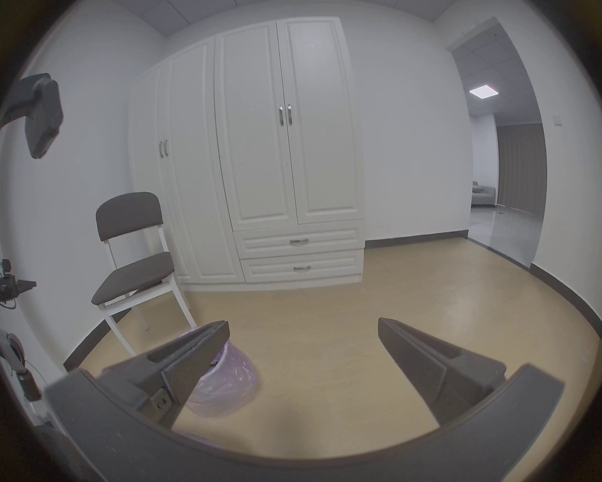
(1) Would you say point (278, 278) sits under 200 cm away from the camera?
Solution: yes
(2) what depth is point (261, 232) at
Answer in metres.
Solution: The depth is 0.949 m.
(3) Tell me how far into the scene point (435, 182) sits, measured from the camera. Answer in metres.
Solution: Close to 1.322 m.
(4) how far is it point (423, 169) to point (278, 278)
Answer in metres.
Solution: It's about 1.668 m.
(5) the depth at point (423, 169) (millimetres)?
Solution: Depth: 1289 mm.
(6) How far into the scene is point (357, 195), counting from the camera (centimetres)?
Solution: Roughly 87.1 cm.
